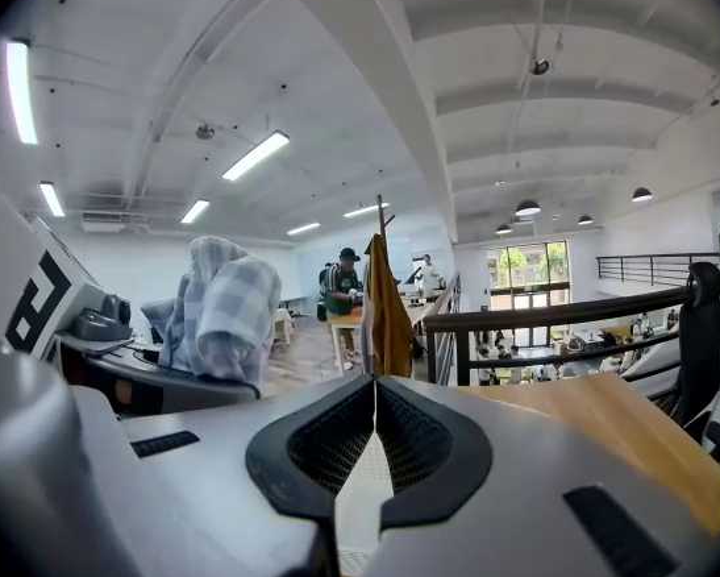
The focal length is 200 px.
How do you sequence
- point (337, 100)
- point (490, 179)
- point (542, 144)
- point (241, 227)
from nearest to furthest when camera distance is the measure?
point (337, 100)
point (542, 144)
point (490, 179)
point (241, 227)

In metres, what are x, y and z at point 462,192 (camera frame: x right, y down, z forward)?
(2.736, -2.563, 4.575)

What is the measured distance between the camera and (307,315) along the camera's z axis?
6.644 meters

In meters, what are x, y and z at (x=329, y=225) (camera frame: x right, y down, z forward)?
(-0.904, -1.828, 5.646)

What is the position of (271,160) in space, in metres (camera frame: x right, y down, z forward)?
(-1.696, -2.379, 3.180)

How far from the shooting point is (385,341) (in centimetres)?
101.6

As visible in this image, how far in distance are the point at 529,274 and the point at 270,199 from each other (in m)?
8.223

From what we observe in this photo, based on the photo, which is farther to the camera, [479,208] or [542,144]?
[479,208]

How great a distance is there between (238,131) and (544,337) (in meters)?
9.887

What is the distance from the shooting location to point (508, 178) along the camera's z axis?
380.9 centimetres

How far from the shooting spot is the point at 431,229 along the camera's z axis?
16.861 ft

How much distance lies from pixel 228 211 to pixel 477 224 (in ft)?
24.451

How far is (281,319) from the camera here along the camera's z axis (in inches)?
151.85

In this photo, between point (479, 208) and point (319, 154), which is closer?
point (319, 154)

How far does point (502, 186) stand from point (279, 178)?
5.565 meters

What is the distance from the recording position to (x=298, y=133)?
2612 millimetres

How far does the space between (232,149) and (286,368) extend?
366.7cm

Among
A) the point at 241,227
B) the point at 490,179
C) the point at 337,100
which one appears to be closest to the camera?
the point at 337,100

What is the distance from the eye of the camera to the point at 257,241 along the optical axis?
5.408 metres

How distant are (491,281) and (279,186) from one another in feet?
22.652

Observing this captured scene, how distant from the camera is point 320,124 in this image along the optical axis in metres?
2.475

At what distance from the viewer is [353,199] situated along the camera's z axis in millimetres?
5159
